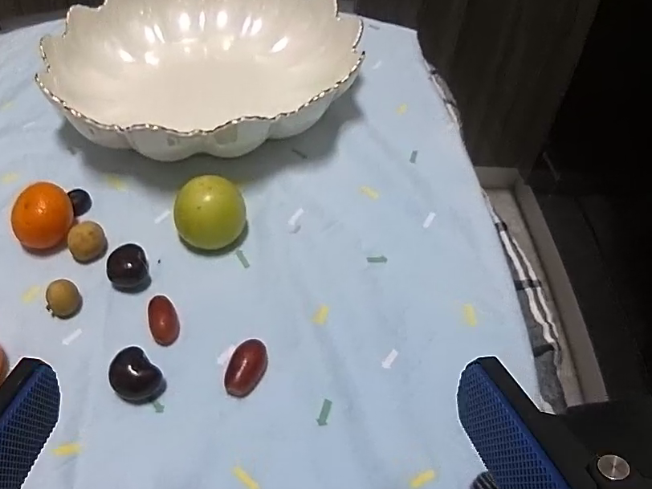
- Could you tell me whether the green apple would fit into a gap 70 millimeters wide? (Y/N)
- Y
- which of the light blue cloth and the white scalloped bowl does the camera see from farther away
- the white scalloped bowl
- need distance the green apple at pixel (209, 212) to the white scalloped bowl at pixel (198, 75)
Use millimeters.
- 209 millimeters
